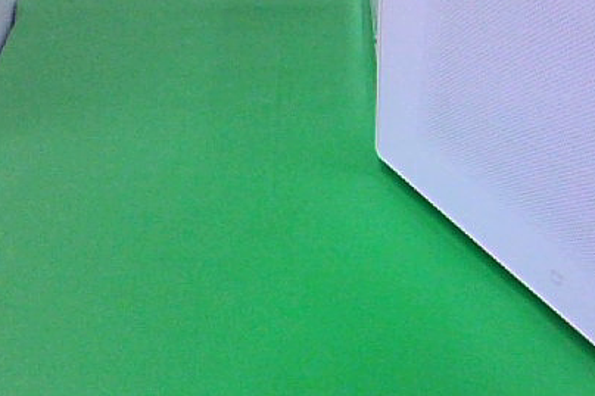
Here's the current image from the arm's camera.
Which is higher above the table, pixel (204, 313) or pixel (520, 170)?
pixel (520, 170)
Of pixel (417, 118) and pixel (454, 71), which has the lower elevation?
pixel (417, 118)
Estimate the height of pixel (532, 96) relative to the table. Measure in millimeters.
136 millimetres
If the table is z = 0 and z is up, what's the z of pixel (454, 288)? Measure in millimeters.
0 millimetres
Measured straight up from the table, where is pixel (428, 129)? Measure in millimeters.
68 millimetres
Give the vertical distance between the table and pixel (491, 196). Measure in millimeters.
54 millimetres
